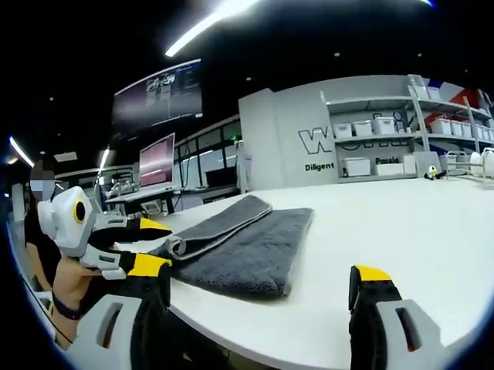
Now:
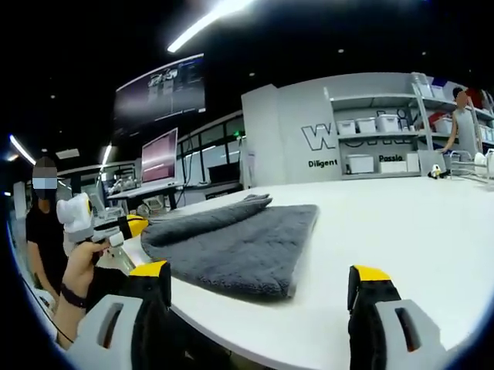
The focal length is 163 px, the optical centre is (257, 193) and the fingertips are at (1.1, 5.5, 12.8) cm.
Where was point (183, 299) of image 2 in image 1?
[182, 299]
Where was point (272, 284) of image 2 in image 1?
[269, 282]
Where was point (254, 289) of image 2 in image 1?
[251, 287]
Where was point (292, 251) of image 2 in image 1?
[287, 253]
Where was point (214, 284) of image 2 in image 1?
[212, 285]
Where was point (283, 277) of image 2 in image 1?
[279, 276]
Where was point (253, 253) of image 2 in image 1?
[250, 254]
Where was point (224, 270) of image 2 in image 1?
[222, 270]
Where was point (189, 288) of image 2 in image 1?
[188, 288]
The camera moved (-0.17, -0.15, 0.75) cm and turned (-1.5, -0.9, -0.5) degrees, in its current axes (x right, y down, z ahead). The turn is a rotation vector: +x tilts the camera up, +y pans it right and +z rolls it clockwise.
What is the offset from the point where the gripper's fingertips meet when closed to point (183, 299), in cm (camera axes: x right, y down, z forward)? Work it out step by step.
In image 1: (182, 299)
Lens distortion: too large to triangulate
Estimated depth ≈ 13.6 cm
Right of the camera ≈ -8.0 cm
Down from the camera ≈ 11.6 cm
From the fingertips = (right, down, depth) − fingertips = (-8.0, 11.6, 13.6) − (1.1, 5.5, 12.8) = (-9.1, 6.1, 0.8) cm
Between the fingers? no
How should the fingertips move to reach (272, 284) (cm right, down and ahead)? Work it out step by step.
In image 1: (269, 282)
Lens distortion: too large to triangulate
Estimated depth ≈ 13.4 cm
Right of the camera ≈ 1.4 cm
Down from the camera ≈ 8.4 cm
From the fingertips = (right, down, depth) − fingertips = (1.4, 8.4, 13.4) − (1.1, 5.5, 12.8) = (0.3, 2.9, 0.6) cm
Between the fingers? no
